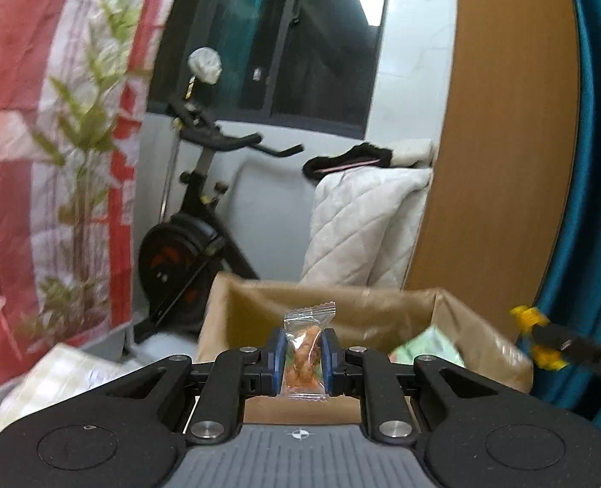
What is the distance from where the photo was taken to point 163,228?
3.956ft

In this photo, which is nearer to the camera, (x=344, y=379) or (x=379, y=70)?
(x=344, y=379)

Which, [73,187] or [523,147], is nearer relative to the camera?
[523,147]

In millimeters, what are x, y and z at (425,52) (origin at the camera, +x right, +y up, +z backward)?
(484, 761, -1024)

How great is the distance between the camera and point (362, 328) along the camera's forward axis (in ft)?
1.257

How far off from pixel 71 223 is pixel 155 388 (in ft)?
2.970

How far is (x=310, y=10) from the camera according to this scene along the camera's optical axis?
1288 millimetres

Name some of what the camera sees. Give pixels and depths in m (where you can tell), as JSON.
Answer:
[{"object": "green packet", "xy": [430, 347]}, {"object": "checked cloth", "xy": [43, 381], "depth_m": 0.341}, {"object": "small clear snack packet", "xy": [304, 347]}, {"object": "wooden panel", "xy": [500, 142], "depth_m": 0.526}, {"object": "exercise bike", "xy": [192, 236], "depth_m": 1.149}, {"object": "quilted white cover", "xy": [359, 227], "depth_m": 0.779}]

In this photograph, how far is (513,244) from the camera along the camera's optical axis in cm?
55.3

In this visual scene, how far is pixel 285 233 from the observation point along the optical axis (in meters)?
1.353

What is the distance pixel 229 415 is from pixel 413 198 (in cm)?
80.9

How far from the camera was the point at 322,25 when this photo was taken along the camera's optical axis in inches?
50.63

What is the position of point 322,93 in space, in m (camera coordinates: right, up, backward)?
(0.096, 0.690, -1.345)

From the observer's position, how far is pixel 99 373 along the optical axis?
41.0 cm

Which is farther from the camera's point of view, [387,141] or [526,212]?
[387,141]

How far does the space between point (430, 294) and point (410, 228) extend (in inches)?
16.80

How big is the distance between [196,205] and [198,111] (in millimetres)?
385

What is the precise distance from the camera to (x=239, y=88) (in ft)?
4.863
